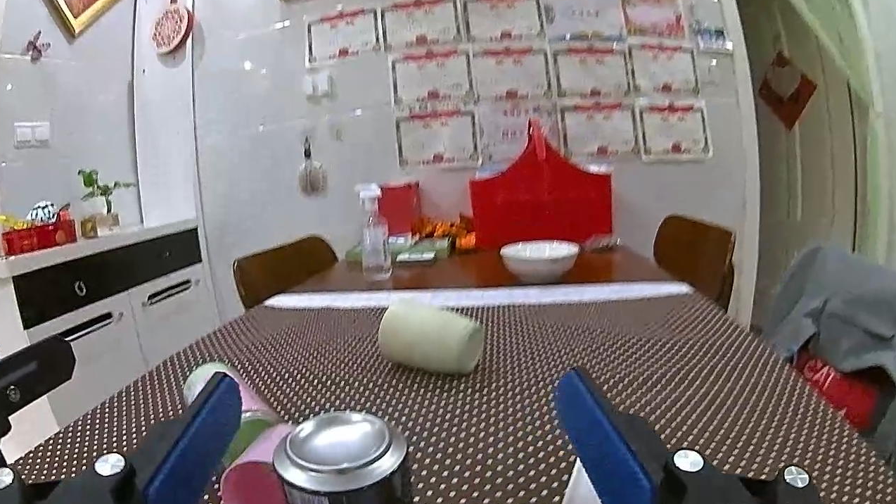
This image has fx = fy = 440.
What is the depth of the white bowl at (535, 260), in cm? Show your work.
Actual size ≈ 14.5 cm
Edges: (503, 262), (574, 262)
Size in pixels = 574 - 503 = 71 px
Distance from the camera = focal length · actual size / size in pixels = 440 · 14.5 / 71 = 89.9 cm
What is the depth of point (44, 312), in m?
0.903
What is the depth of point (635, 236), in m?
1.312
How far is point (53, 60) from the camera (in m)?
1.132
